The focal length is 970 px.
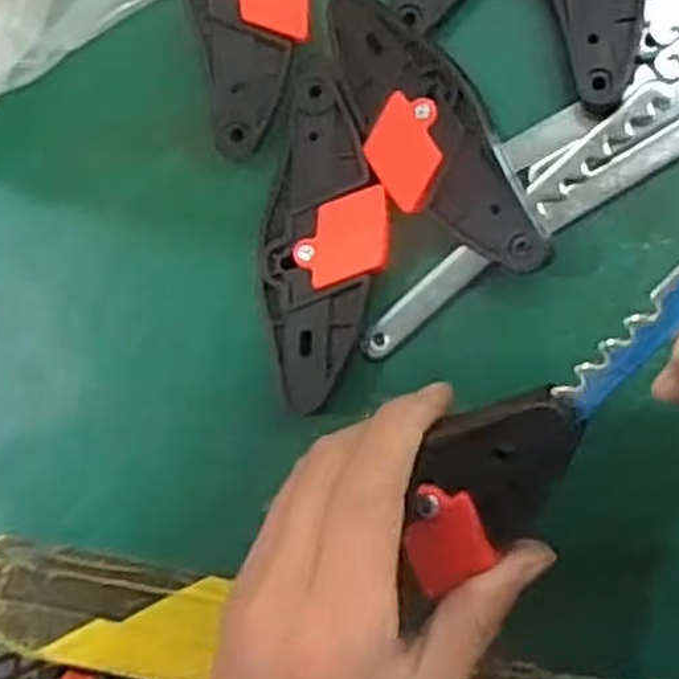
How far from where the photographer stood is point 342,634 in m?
0.280

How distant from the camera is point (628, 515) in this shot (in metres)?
0.352

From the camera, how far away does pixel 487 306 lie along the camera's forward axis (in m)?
0.360

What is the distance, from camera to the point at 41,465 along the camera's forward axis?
40.7cm

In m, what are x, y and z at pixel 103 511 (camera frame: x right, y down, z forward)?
(-0.088, 0.063, 0.398)

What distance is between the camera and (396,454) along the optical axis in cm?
29.6

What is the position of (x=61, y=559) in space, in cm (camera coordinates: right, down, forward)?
(-10.3, 8.0, 39.8)

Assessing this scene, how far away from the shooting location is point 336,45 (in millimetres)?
363

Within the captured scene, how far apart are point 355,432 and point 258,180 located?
0.385ft

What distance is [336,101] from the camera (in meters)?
0.365

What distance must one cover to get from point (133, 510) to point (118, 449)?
2.4cm

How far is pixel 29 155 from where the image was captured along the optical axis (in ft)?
1.354

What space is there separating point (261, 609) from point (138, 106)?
206 mm

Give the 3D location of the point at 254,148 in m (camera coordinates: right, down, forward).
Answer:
(-0.032, -0.075, 0.373)

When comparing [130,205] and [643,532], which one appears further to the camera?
[130,205]

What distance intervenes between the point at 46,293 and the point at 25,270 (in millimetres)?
14

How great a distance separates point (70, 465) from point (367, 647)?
0.170 metres

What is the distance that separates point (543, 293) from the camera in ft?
1.168

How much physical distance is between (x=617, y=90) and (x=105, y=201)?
0.683 feet
